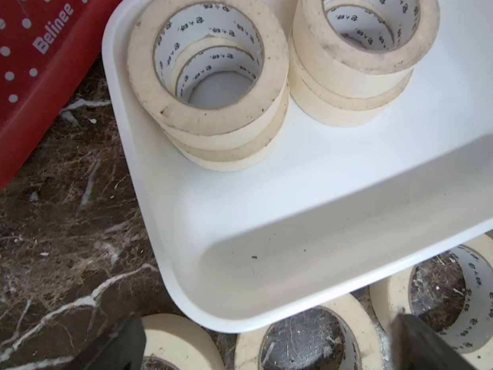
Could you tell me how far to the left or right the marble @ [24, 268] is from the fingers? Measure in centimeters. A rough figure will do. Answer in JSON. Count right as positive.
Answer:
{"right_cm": -22}
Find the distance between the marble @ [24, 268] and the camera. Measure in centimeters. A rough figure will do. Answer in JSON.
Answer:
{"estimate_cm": 24}
